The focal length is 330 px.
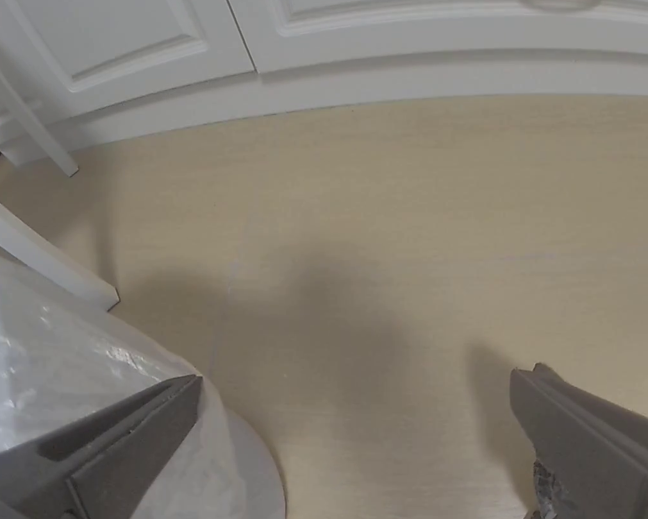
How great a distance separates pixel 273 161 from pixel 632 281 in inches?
17.45

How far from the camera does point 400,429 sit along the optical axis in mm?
255

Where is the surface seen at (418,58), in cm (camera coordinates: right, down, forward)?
(12.0, -25.7, 36.8)

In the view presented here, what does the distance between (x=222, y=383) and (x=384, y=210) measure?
0.799 ft

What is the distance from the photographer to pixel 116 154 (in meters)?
0.550

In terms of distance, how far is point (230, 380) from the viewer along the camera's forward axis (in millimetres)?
310

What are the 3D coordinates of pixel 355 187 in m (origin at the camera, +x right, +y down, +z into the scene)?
(0.037, -0.084, 0.381)

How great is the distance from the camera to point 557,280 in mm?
271

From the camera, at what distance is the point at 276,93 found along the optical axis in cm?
44.9

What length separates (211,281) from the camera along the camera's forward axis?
0.368 m

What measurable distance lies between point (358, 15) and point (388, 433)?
1.414 ft

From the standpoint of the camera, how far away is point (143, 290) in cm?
38.5

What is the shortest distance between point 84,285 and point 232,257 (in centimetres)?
17.7

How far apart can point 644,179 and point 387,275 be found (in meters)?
0.337

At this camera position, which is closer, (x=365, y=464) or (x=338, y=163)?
(x=365, y=464)

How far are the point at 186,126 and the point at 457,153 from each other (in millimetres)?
443

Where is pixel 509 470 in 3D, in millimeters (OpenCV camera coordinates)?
(140, 169, 216)

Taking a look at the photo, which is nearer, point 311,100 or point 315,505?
point 315,505

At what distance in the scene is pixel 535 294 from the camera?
0.272 metres

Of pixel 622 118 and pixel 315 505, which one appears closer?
pixel 315 505

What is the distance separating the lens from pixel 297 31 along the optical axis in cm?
35.1

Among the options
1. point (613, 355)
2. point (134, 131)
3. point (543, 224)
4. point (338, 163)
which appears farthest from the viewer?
point (134, 131)

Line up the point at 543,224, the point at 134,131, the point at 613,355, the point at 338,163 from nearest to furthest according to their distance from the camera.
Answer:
the point at 613,355
the point at 543,224
the point at 338,163
the point at 134,131
